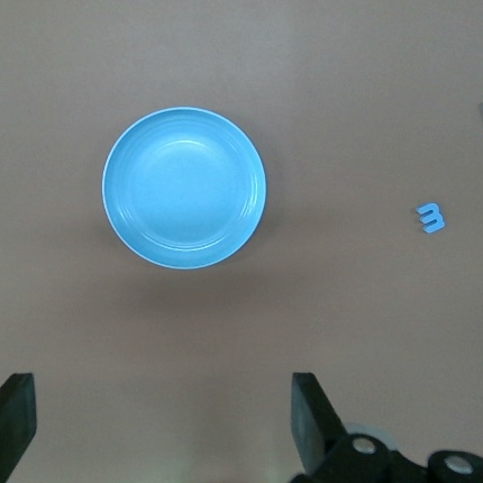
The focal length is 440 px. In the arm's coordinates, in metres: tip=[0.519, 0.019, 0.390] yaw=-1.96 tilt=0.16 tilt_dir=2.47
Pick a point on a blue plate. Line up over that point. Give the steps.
Blue plate: pixel (184, 179)
Spot straight below the gripper: (197, 191)
Error right in the picture ≈ -0.016 m
Error up in the picture ≈ 0.015 m
Picture right, in the arm's axes = (cos(yaw), sin(yaw)) = (cos(-1.96), sin(-1.96)) = (-0.379, -0.925)
Picture up, in the arm's axes = (-sin(yaw), cos(yaw)) = (0.925, -0.379)
Move = error right × picture right + error up × picture up = -0.016 × (-0.379, -0.925) + 0.015 × (0.925, -0.379) = (0.020, 0.009) m
Target = tip + move = (0.519, 0.019) + (0.020, 0.009) = (0.539, 0.028) m
Distance to move = √(0.020² + 0.009²) = 0.022 m
Lined up to begin with (within 0.02 m)? 0.022 ≥ 0.02, so no
